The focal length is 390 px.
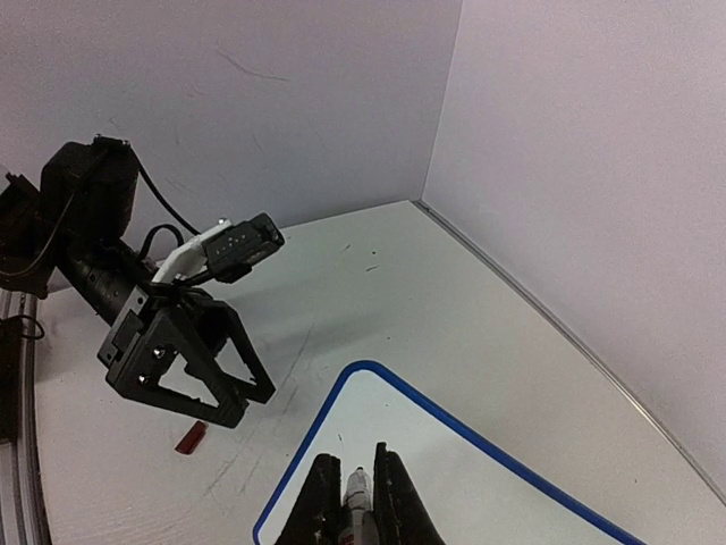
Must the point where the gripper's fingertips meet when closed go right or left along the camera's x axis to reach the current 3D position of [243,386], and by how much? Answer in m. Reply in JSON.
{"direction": "left", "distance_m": 0.089}

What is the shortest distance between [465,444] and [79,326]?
1.670ft

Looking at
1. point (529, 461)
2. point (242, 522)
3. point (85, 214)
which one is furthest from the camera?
point (529, 461)

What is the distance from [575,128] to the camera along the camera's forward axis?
47.5cm

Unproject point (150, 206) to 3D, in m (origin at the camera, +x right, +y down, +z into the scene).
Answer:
(-0.313, -0.104, 0.537)

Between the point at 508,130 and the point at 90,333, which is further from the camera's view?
the point at 508,130

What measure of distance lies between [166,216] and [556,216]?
23.98 inches

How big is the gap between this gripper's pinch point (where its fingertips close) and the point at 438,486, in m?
0.129

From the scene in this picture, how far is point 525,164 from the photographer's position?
57.2 centimetres

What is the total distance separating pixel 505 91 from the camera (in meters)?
0.561

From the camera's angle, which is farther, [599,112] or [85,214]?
[599,112]

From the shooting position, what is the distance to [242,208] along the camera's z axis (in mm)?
627

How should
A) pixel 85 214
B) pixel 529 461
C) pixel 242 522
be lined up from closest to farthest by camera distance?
pixel 85 214 < pixel 242 522 < pixel 529 461

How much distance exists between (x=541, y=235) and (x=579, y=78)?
0.255m

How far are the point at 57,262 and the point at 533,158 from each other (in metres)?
0.625

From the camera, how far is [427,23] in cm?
57.3

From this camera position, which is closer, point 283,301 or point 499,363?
point 499,363

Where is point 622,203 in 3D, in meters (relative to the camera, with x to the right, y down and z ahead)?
(0.365, -0.096, 0.443)

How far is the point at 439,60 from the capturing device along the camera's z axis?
2.082 ft

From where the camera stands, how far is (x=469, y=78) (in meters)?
0.617

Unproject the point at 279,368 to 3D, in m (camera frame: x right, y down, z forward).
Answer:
(-0.089, 0.112, 0.448)

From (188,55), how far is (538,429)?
2.143 feet

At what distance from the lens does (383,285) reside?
1.906 feet

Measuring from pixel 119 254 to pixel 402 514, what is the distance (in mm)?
268

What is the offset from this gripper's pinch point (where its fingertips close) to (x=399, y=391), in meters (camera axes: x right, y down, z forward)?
(0.023, 0.015, 0.120)

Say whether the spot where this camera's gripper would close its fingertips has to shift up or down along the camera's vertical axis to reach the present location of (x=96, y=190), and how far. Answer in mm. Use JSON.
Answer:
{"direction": "up", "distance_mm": 104}

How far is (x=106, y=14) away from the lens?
34.2cm
